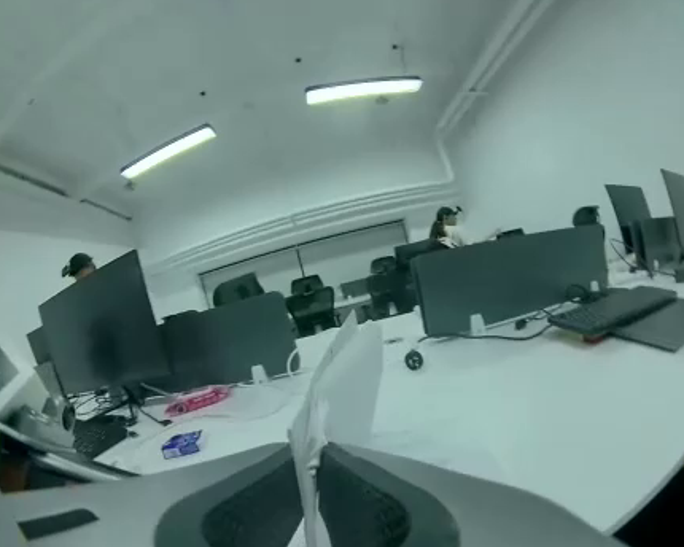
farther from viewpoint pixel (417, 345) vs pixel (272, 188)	pixel (272, 188)
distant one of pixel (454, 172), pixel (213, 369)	pixel (454, 172)
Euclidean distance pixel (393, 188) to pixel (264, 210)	1.81 meters
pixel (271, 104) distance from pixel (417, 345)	3.28 meters
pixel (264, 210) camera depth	3.35 meters
